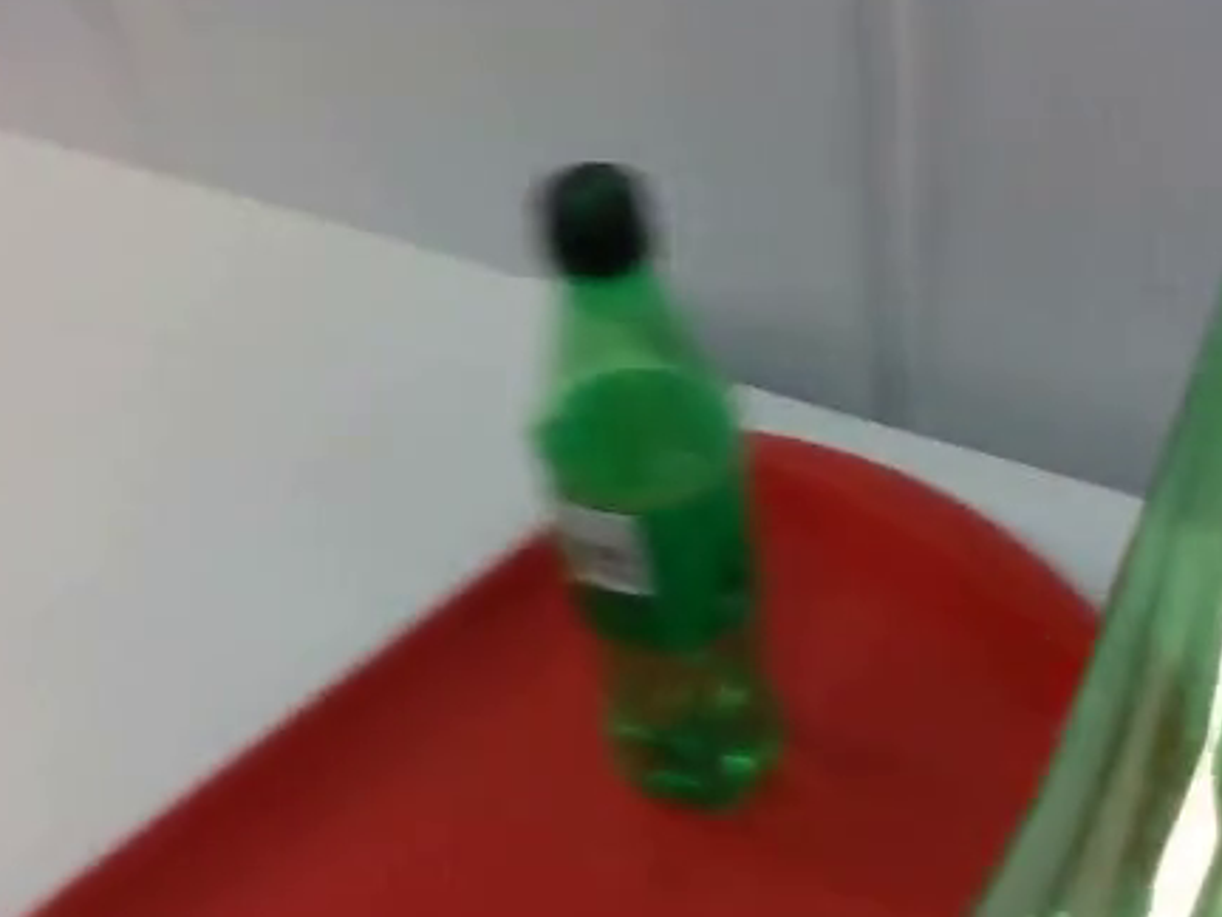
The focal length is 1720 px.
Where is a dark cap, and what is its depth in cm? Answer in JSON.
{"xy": [595, 216], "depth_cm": 43.5}
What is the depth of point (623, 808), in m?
0.611
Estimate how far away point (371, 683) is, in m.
0.643
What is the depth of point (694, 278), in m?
0.762
